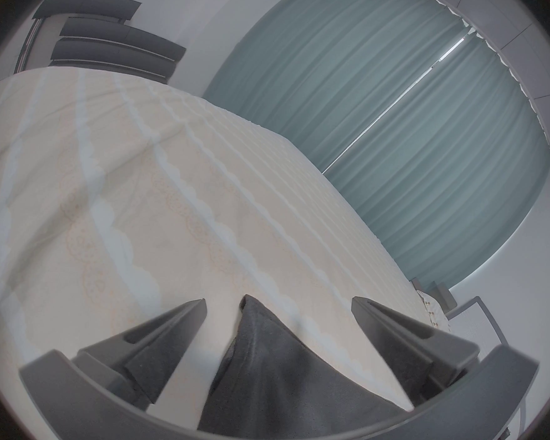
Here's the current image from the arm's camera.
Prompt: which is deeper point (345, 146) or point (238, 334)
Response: point (345, 146)

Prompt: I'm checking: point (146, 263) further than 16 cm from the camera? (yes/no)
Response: no

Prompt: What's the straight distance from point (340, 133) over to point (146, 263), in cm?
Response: 140.2 cm

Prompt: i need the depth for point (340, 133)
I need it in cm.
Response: 113.4 cm

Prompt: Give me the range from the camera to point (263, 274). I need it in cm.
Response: 13.8 cm

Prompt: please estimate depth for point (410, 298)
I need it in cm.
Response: 56.0 cm

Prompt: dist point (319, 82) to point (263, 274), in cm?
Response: 155.3 cm

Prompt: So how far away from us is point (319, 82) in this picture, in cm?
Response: 106.6 cm

